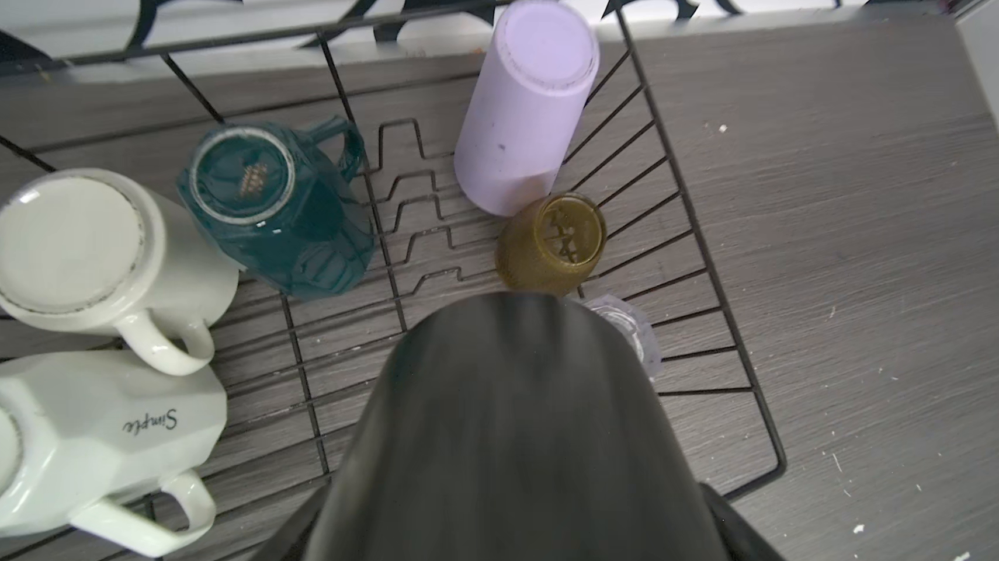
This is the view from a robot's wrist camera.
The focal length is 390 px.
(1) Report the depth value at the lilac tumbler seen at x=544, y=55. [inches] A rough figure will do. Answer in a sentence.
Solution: The z-distance from the camera to the lilac tumbler seen at x=544, y=55 is 8 inches.
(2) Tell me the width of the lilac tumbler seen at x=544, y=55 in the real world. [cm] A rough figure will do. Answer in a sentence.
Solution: A grasp on the lilac tumbler seen at x=544, y=55 requires a jaw opening of about 6 centimeters.
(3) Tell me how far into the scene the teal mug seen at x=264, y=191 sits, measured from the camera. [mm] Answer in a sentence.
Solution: Measured from the camera, the teal mug seen at x=264, y=191 is 185 millimeters away.
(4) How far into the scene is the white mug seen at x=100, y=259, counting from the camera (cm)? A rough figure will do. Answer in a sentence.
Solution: In camera coordinates, the white mug seen at x=100, y=259 has a depth of 19 centimeters.
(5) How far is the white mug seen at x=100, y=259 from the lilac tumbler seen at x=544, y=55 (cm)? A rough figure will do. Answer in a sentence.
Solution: A straight line from the white mug seen at x=100, y=259 to the lilac tumbler seen at x=544, y=55 would be 24 centimeters long.
